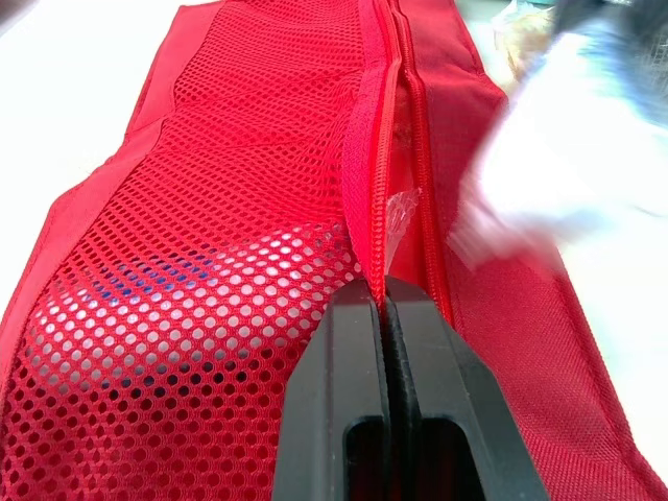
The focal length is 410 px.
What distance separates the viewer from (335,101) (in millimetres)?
161

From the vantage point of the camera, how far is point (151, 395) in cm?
9.6

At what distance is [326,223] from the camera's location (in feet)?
0.386

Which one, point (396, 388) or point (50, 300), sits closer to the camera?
point (396, 388)

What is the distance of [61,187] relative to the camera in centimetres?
17.9

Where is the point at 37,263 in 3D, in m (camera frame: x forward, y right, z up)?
(0.136, -0.101, -0.004)

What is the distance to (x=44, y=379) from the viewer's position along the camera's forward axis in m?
0.102

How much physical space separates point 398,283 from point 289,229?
3.9 cm

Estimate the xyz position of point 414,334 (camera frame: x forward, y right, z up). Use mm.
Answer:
(68, 13, -14)

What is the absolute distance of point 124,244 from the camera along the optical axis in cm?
12.6

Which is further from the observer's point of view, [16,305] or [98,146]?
[98,146]

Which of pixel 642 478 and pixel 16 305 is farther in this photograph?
pixel 16 305

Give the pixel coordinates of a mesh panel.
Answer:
(209, 261)

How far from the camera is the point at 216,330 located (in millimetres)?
101

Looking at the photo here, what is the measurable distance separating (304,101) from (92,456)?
0.137 m

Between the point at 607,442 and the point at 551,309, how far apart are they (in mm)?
35

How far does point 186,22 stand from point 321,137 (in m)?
0.154

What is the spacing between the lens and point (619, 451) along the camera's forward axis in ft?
0.319
